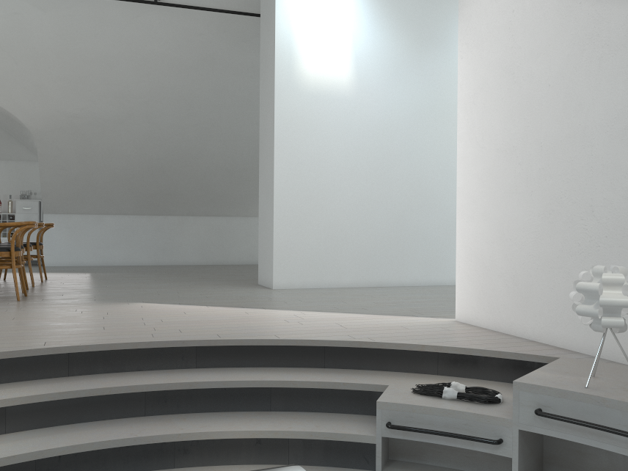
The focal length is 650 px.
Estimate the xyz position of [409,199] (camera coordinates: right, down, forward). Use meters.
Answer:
(1.16, -0.43, 7.86)

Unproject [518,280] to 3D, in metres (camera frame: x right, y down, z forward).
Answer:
(1.31, 0.29, 4.15)

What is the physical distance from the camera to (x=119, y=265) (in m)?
11.6

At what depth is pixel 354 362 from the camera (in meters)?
3.94

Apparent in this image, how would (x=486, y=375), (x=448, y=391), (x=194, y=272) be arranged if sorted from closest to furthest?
(x=448, y=391)
(x=486, y=375)
(x=194, y=272)

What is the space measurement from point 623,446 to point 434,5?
21.3 feet

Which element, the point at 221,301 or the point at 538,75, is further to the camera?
the point at 221,301

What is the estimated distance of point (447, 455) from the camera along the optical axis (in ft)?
10.7

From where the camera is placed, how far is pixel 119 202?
37.4 feet

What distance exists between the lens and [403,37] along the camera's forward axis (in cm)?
781

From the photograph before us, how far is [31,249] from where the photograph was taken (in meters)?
7.46

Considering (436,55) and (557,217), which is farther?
(436,55)

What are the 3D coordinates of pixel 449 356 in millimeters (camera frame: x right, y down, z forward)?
(787, 706, 3777)

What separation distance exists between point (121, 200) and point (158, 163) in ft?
3.73

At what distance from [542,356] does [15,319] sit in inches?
143

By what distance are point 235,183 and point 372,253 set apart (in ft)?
14.8

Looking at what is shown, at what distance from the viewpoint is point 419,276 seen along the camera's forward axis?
26.0 ft

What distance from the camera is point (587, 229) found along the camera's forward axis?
3.57 metres

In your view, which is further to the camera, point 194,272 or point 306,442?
point 194,272

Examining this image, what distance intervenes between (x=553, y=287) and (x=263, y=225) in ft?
14.5

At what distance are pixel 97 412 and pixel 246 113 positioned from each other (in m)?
7.34

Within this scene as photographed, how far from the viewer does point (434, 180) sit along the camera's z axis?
26.1 ft

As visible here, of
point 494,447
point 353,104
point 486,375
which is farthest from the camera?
point 353,104
